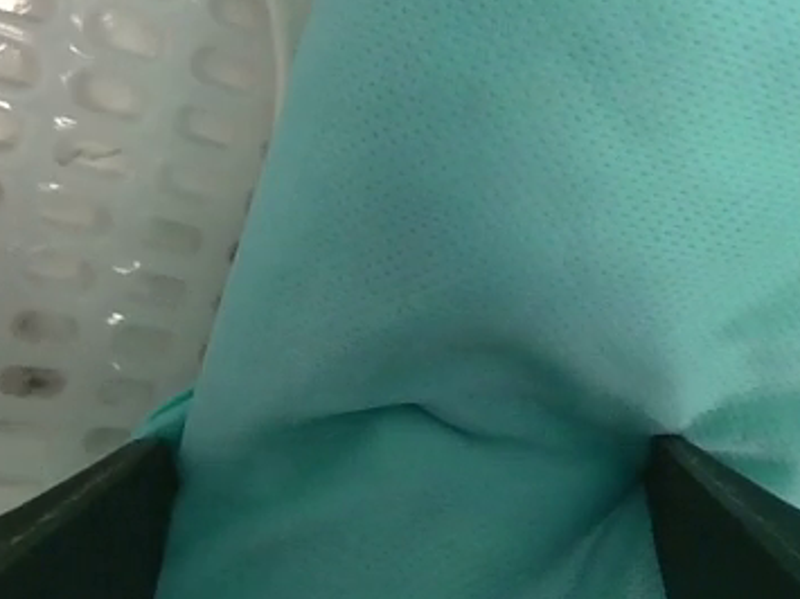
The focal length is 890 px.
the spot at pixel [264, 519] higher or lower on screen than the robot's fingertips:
Lower.
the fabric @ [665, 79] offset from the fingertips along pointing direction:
1.7 cm.
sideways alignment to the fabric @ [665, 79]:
Right 3.5 cm.
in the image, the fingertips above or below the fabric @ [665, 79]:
Below.
